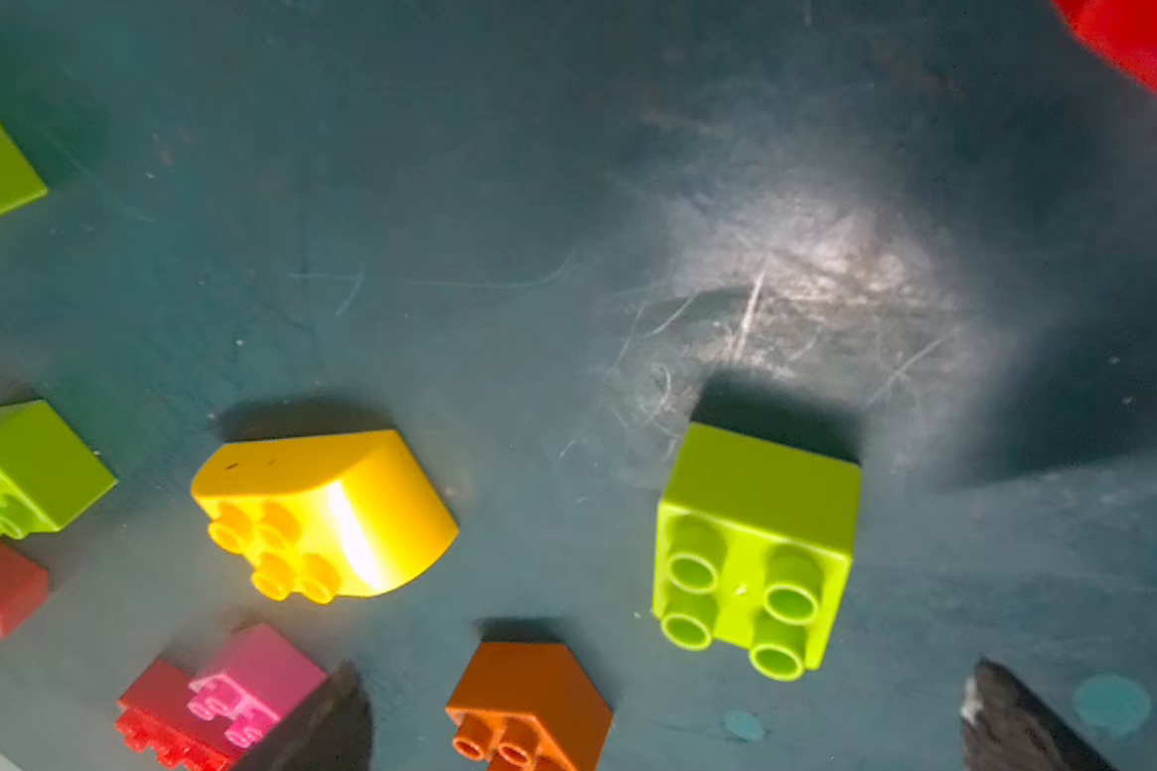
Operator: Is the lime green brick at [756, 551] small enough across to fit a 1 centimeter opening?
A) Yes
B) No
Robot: B) No
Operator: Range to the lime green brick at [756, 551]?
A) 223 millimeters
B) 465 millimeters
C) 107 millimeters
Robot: C) 107 millimeters
